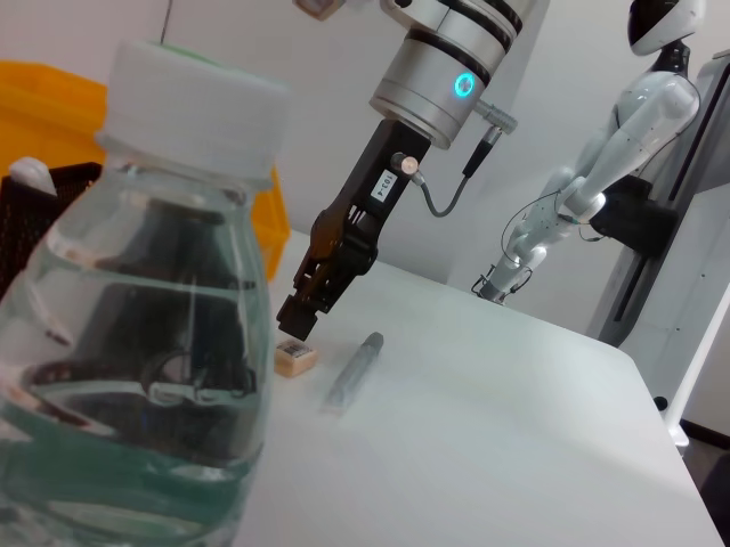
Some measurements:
> Which of the spot at [722, 174] and the spot at [602, 121] is the camera farther from?
The spot at [602, 121].
> Quick check: how far is the spot at [136, 242] from the spot at [602, 121]? Roughly is fine.
2.5 metres.
> Need the farther of the spot at [46, 55] and the spot at [136, 242] from the camera.
The spot at [46, 55].
